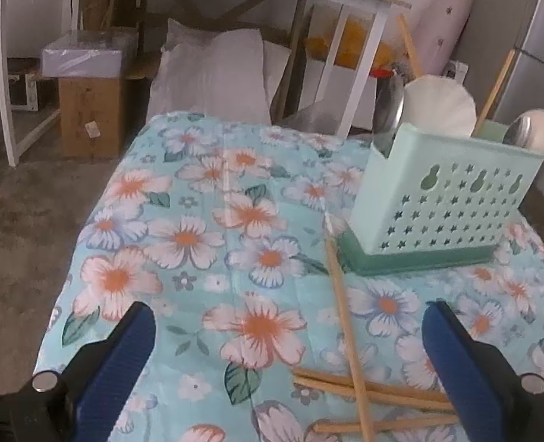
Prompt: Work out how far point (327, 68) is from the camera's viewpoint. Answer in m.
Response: 1.33

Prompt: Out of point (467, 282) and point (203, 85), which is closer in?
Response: point (467, 282)

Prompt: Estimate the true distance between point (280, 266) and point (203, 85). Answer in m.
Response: 1.18

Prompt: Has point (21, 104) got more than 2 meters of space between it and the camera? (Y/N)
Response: N

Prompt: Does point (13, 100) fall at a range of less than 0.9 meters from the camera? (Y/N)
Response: N

